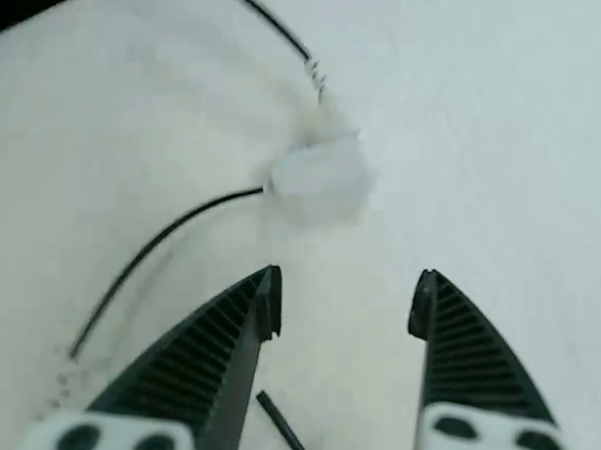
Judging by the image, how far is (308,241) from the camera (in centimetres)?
22.9

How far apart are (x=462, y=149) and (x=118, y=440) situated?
19.4 cm

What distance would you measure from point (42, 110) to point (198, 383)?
0.826 feet

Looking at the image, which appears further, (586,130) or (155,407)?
(586,130)

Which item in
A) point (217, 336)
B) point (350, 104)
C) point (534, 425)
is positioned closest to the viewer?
point (534, 425)

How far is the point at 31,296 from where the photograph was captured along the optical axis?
0.26m

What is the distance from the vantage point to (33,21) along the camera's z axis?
0.29 metres

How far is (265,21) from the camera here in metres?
0.26

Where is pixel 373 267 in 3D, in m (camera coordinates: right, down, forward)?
(0.035, 0.020, 0.220)

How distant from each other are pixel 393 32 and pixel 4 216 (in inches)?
9.47

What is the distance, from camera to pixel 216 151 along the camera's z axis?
0.25 m

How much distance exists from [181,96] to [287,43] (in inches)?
2.57

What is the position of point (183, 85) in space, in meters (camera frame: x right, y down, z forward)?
(-0.065, -0.078, 0.261)

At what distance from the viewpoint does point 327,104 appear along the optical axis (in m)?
0.24

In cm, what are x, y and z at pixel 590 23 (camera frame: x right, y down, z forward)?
(13.7, -9.6, 21.5)

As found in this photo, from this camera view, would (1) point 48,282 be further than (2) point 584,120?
Yes

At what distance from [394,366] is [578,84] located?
0.16 metres

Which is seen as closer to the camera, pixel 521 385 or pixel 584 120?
pixel 521 385

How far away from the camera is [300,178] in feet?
0.77

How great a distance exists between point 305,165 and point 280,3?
0.09 m

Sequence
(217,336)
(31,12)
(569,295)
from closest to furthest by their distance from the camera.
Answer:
(217,336) → (569,295) → (31,12)

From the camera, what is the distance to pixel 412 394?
207 mm

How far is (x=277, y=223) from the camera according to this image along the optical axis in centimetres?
23.4
